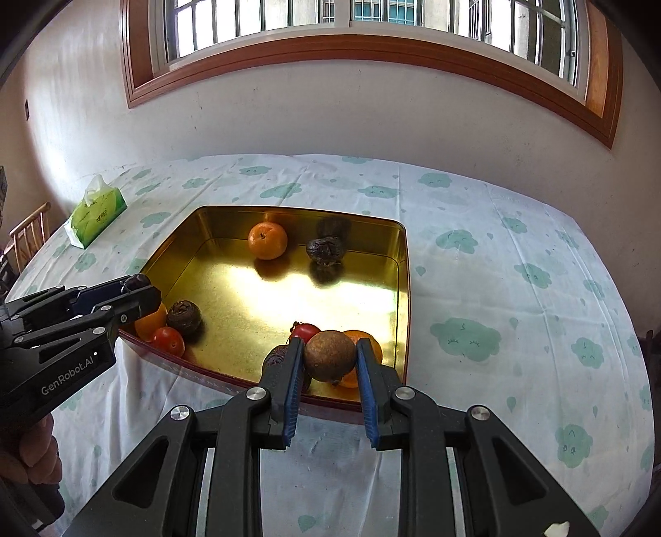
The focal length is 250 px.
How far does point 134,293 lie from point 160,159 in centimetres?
88.3

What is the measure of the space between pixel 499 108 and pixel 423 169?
0.916 feet

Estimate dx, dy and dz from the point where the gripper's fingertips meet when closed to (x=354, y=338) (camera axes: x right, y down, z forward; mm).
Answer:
(16, 3, 39)

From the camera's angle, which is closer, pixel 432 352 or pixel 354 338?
pixel 354 338

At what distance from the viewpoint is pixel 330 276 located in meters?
0.254

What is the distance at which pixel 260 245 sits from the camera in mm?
248

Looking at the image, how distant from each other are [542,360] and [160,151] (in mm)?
1100

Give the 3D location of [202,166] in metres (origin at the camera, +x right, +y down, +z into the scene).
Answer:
(-0.291, -0.261, 0.489)

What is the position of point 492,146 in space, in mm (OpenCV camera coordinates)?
(388, -319, 454)

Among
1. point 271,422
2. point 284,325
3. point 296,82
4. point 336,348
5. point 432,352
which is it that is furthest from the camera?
point 296,82

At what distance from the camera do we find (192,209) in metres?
0.359

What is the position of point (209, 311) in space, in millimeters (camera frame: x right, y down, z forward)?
(-115, 29, 225)

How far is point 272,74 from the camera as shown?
463 mm

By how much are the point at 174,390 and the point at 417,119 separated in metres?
0.642

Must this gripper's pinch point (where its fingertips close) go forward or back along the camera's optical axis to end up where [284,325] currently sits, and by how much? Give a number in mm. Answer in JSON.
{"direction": "forward", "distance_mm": 86}

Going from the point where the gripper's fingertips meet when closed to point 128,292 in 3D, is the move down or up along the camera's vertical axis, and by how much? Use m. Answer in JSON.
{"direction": "up", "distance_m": 0.028}

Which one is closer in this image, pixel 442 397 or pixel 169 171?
pixel 442 397

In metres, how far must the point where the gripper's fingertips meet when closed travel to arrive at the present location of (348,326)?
0.087

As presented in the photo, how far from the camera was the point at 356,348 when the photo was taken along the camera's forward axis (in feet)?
0.371

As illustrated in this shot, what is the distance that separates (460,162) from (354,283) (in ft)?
1.608

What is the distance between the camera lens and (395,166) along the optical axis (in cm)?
43.9

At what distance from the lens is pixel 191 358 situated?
7.47 inches

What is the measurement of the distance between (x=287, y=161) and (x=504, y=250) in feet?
1.357

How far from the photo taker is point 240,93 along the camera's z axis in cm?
51.0

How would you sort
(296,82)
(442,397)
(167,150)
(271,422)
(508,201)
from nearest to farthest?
(271,422)
(442,397)
(508,201)
(296,82)
(167,150)

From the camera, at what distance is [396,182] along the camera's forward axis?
0.401 meters
